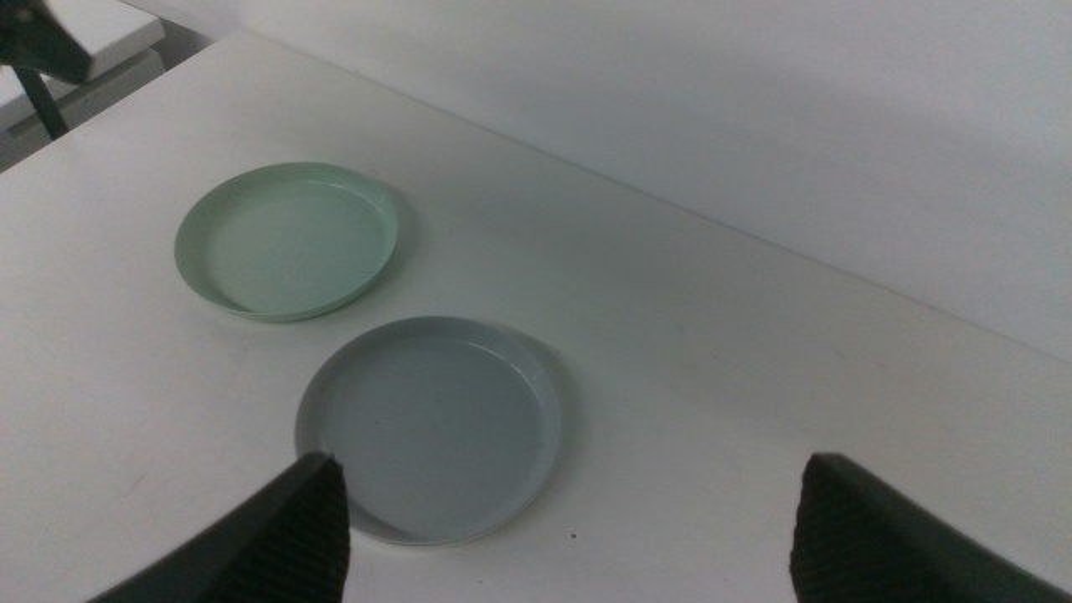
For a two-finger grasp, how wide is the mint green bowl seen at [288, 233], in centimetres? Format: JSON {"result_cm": 18.3}
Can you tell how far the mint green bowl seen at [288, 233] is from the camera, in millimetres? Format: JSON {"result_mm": 669}
